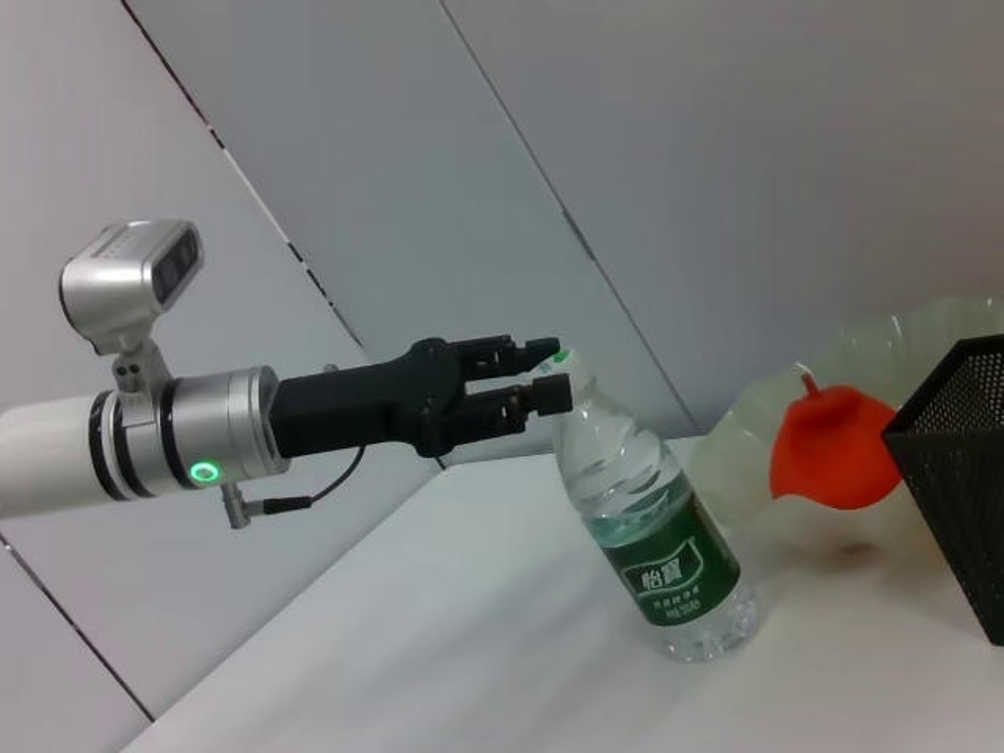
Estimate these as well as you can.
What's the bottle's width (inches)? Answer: about 2 in
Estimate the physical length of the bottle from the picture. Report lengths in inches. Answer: about 7 in
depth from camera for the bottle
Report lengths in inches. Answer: about 19 in
